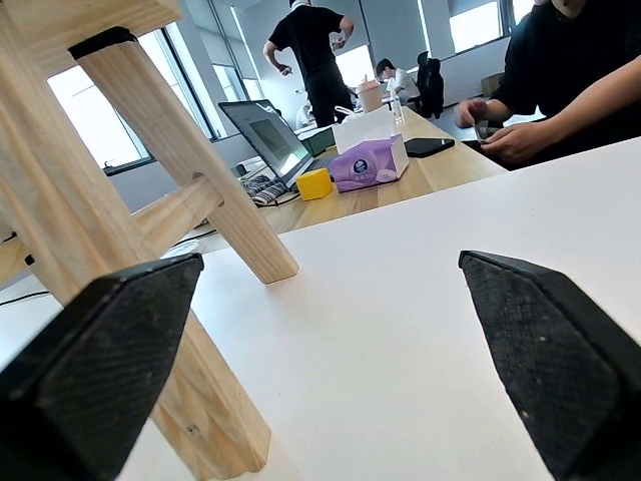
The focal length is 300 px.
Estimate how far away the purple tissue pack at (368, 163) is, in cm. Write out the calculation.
True span ≈ 8.1 cm
Endpoints: (363, 142), (373, 185)
Span in the image = √((373 − 363)² + (185 − 142)²) = 44 px
Depth = focal length × true span ÷ span in the image = 300 × 8.1 ÷ 44 = 55.2 cm
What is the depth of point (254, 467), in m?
0.140
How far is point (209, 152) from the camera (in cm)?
23.1
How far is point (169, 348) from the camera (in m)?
0.082
